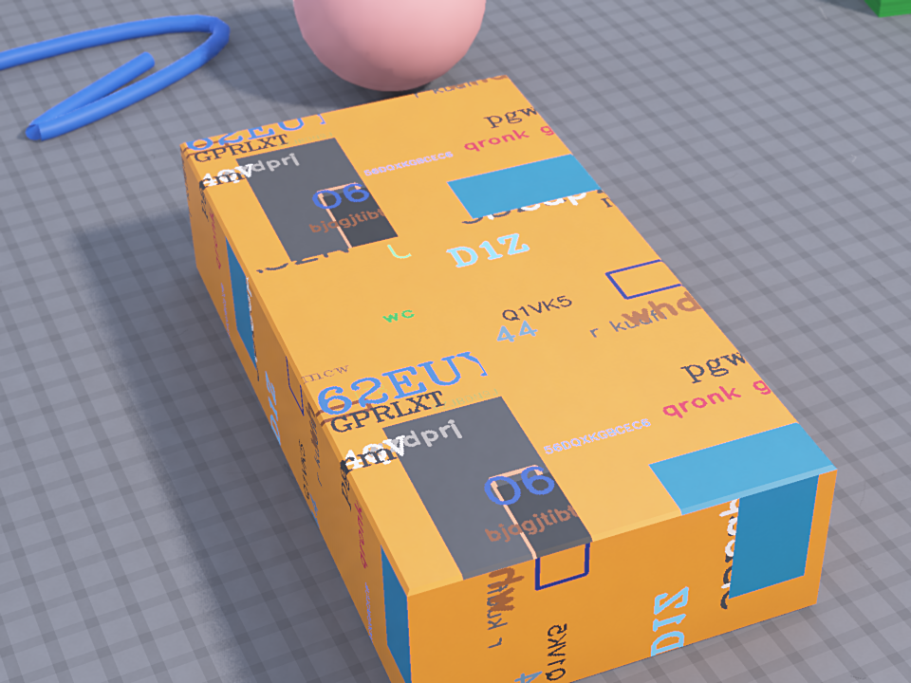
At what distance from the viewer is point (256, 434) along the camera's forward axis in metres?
0.399

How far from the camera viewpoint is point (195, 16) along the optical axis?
0.550 meters

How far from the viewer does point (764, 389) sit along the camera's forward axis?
13.69 inches

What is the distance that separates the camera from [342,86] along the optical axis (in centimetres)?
52.4

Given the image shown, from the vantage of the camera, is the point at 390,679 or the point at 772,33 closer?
the point at 390,679

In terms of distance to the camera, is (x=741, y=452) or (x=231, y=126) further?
(x=231, y=126)

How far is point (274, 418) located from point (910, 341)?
0.155 meters

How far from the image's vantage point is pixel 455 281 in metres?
0.379

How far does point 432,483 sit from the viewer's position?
32.8 cm

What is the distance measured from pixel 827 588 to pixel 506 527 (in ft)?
0.261

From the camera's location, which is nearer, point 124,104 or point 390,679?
point 390,679

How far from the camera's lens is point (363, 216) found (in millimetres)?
399

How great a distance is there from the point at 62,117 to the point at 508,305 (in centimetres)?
19.1

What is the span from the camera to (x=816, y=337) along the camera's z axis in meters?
0.423

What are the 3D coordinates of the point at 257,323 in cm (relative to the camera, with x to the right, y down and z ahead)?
(-4.4, -0.4, 38.4)

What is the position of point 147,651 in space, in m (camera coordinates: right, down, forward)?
(-0.062, 0.062, 0.347)

